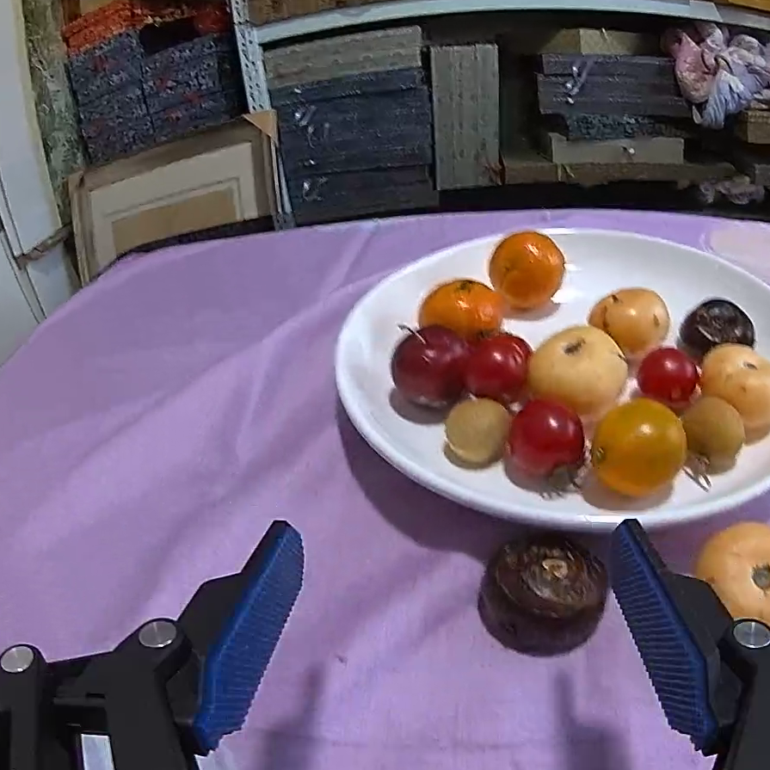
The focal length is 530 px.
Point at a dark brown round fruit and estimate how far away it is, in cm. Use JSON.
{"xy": [543, 591], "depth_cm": 16.3}
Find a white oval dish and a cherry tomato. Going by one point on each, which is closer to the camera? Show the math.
White oval dish: at (600, 261), depth ~ 35.0 cm
Cherry tomato: at (548, 431), depth ~ 20.6 cm
Comparison: 20.6 < 35.0
Answer: cherry tomato
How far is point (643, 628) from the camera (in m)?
0.091
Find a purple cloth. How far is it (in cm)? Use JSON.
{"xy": [419, 769], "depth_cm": 13.5}
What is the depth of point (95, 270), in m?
1.211
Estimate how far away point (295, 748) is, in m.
0.141
